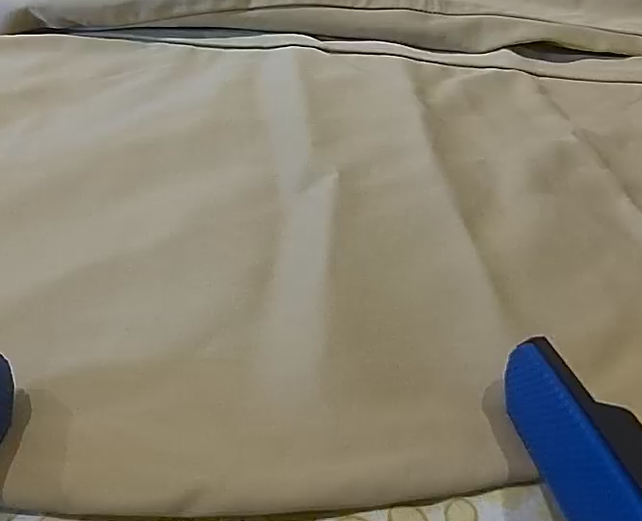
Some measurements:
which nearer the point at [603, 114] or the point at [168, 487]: the point at [168, 487]
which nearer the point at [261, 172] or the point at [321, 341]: the point at [321, 341]
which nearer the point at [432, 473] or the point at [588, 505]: the point at [588, 505]
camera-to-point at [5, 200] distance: 6.0 inches
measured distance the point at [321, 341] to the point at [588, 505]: 2.5 inches
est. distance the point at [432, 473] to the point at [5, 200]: 5.2 inches
